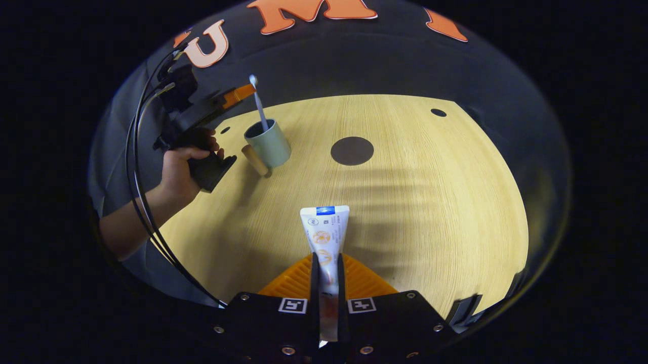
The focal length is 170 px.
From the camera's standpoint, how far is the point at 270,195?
29.2 centimetres

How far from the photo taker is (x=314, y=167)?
0.311 meters

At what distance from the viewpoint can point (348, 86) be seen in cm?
46.1

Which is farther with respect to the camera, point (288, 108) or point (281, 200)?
point (288, 108)

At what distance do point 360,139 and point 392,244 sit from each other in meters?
0.251

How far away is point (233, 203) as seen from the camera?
29.8cm

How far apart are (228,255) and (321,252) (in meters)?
0.211

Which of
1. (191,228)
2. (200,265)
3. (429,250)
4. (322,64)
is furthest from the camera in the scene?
(322,64)

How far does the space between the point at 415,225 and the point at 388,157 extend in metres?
0.152

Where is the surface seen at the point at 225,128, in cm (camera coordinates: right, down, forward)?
(-44.7, -29.4, 57.9)

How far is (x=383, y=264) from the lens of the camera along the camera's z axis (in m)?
0.181

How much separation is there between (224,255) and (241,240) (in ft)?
0.182

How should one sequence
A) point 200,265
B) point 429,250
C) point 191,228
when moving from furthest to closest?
point 191,228
point 200,265
point 429,250

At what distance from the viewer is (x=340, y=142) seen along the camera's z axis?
0.340 m

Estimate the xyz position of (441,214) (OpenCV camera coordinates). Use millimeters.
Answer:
(180, 49, 200)

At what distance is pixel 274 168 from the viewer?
13.19 inches

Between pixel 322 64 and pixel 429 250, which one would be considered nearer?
pixel 429 250

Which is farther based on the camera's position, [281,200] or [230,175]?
[230,175]

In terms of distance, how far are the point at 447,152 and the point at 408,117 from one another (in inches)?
6.43

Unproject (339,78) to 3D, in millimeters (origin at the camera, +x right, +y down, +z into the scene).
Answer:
(48, -413, 432)

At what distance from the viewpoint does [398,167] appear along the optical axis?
0.888 ft

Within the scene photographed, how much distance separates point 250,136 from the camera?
30.0cm

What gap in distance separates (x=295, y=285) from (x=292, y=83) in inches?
25.05
